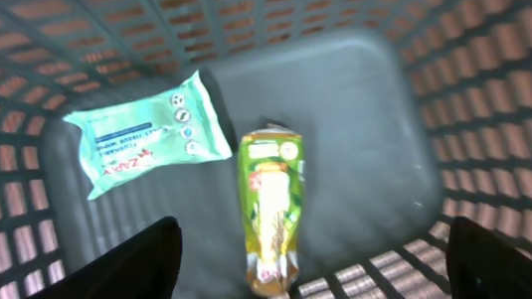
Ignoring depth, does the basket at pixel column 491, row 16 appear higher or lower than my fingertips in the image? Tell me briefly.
In the image, the basket at pixel column 491, row 16 appears higher than the fingertips.

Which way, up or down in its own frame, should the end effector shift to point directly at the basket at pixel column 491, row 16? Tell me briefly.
Shift up.

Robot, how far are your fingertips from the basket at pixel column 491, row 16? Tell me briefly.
Approximately 22 cm.

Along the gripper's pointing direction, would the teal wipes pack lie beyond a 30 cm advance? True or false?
False

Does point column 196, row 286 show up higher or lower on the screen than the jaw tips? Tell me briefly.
In the picture, point column 196, row 286 appears lower than the jaw tips.

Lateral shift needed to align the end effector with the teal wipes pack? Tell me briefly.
14 cm left, more or less.

